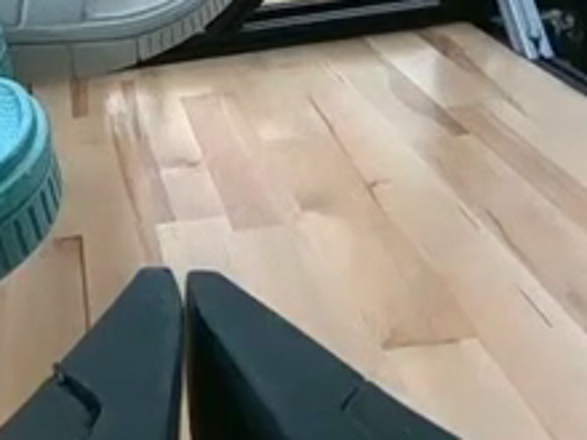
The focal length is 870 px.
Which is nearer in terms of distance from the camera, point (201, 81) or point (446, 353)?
point (446, 353)

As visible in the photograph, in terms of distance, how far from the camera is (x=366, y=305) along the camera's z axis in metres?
0.431

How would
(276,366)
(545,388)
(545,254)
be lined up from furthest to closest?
1. (545,254)
2. (545,388)
3. (276,366)

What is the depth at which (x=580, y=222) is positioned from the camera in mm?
491

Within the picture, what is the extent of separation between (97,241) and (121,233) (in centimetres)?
1.4

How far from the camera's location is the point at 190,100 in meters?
0.628

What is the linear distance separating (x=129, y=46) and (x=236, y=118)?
8.08 inches

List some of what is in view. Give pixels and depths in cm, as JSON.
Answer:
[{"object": "table", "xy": [414, 241], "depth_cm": 48.0}]

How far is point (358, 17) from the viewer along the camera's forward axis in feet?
2.478

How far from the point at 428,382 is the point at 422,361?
15mm

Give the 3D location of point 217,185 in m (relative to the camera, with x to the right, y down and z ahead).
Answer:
(-0.048, -0.021, 0.529)

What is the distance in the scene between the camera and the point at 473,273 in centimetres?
45.3

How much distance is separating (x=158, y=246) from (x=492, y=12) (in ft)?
1.459

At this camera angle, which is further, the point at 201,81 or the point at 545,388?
the point at 201,81

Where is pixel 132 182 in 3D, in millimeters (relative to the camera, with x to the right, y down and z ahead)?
(-101, -23, 532)

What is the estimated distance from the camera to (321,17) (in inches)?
29.74

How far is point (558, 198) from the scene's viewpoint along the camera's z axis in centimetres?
51.2

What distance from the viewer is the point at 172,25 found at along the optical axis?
1.332 feet
